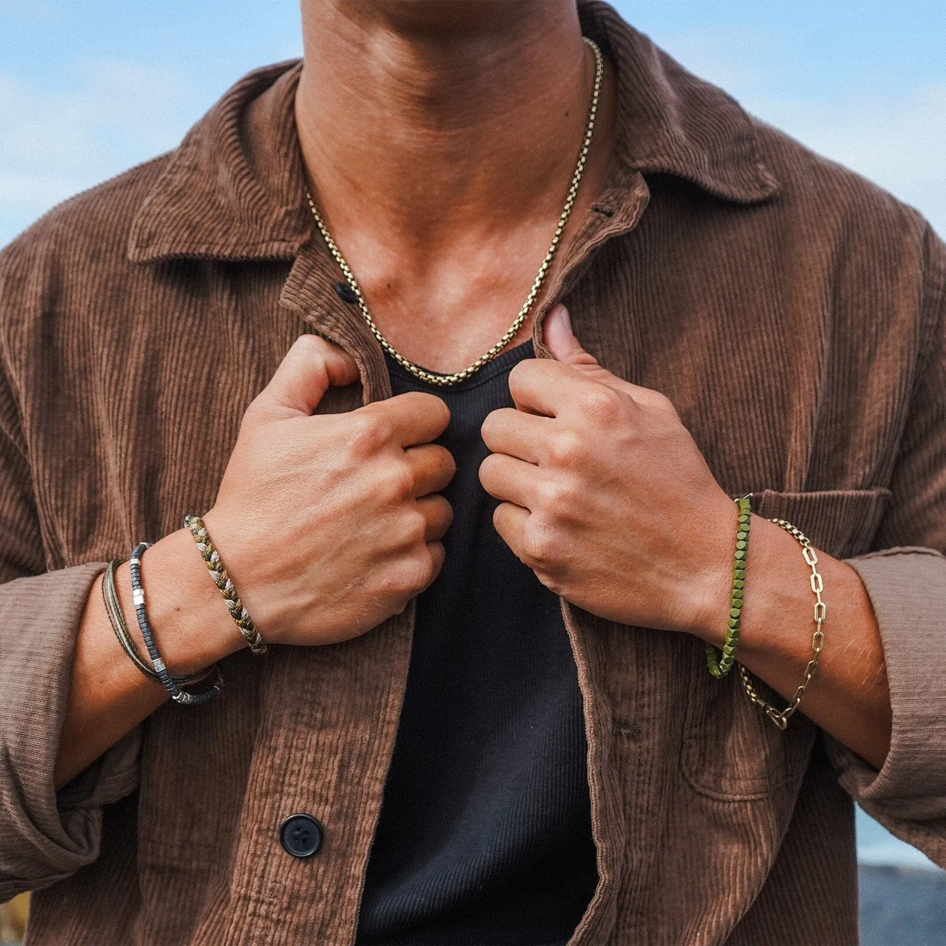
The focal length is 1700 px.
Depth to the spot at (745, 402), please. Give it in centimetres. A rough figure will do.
74 cm

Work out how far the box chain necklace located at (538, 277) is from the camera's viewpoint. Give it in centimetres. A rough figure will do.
75 cm

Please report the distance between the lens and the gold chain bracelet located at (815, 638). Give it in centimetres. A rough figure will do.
69 cm

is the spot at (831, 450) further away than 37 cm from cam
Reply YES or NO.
YES

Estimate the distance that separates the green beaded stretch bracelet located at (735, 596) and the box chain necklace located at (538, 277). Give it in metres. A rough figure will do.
0.17 m

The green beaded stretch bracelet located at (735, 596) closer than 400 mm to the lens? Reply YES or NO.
NO

